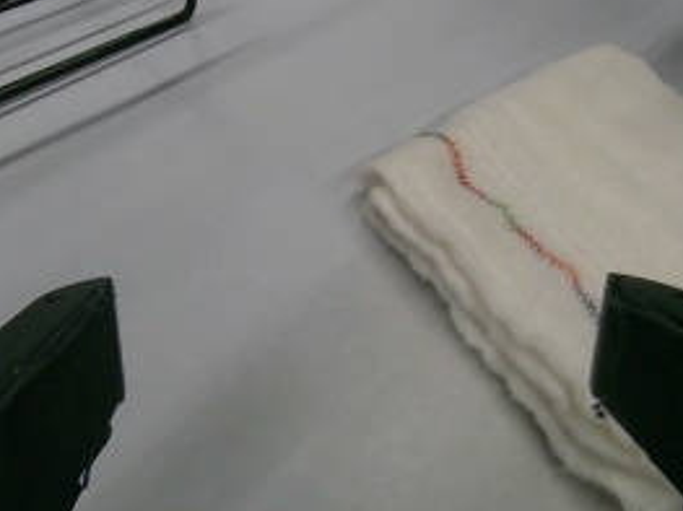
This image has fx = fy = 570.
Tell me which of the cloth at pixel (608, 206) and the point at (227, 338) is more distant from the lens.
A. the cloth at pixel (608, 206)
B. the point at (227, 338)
A
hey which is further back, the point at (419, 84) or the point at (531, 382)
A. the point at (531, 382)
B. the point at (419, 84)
B
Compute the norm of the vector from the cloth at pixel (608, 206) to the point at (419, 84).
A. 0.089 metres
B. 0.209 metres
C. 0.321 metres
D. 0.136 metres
A
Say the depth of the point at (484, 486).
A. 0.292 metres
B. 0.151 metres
B
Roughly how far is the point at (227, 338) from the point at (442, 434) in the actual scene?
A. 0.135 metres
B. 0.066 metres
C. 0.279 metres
B
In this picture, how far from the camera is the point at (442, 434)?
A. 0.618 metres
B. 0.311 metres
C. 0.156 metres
C
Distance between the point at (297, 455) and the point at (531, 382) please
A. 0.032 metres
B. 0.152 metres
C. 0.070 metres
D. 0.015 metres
C
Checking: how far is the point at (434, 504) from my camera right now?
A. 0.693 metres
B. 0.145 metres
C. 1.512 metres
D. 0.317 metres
B
